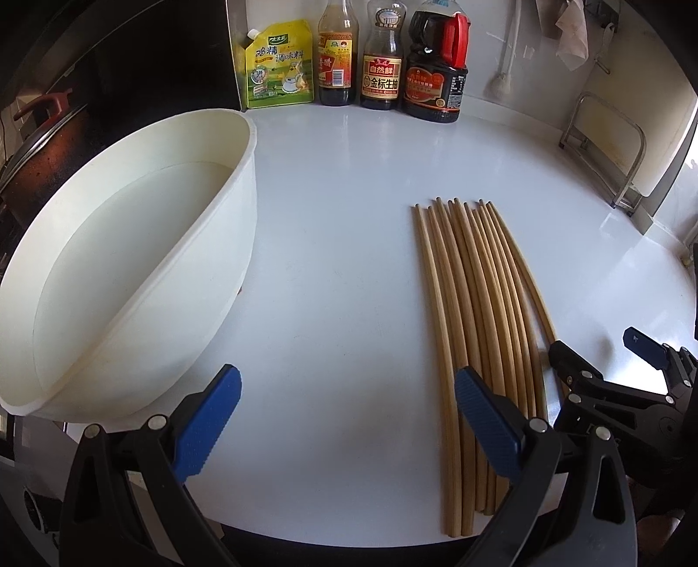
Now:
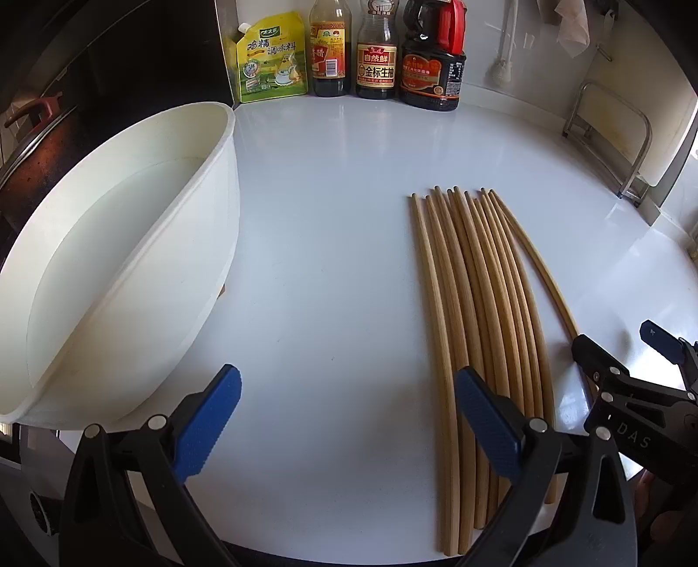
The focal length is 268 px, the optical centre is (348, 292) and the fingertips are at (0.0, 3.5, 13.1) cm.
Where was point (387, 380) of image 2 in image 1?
[392, 377]
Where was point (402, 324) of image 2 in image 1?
[404, 326]
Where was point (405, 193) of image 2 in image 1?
[409, 204]
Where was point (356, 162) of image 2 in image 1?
[362, 172]
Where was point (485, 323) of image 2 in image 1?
[482, 326]
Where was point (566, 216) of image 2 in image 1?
[558, 227]
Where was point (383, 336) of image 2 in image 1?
[389, 335]
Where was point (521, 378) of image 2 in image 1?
[516, 378]
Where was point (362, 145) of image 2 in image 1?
[366, 154]
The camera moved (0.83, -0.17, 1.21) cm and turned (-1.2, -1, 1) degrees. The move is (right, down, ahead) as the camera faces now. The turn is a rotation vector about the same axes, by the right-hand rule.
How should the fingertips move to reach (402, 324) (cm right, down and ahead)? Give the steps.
In image 1: (404, 326)
Lens distortion: small
Corrected for the turn = (404, 326) rotated by (1.2, 1, -1) degrees = (409, 319)
Shift in x = 409 − 402 = 7 px, too small to triangulate
Depth by eye ≈ 14.2 cm
Right of the camera = (x − centre x) × depth ÷ focal length = (402 − 348) × 14.2 ÷ 268 = 2.9 cm
Down from the camera = (y − centre y) × depth ÷ focal length = (324 − 292) × 14.2 ÷ 268 = 1.7 cm
Offset = (right, down, depth) − fingertips = (2.9, 1.7, 14.2) − (0.0, 3.5, 13.1) = (2.9, -1.8, 1.1) cm
Between the fingers? no
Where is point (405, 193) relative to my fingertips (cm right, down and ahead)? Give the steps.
In image 1: (409, 204)
Lens distortion: small
Corrected for the turn = (409, 204) rotated by (1.2, 1, -1) degrees = (413, 196)
Shift in x = 413 − 405 = 8 px, too small to triangulate
Depth by eye ≈ 20.2 cm
Right of the camera ≈ 4.6 cm
Down from the camera ≈ -8.0 cm
Offset = (right, down, depth) − fingertips = (4.6, -8.0, 20.2) − (0.0, 3.5, 13.1) = (4.6, -11.5, 7.1) cm
Between the fingers? no
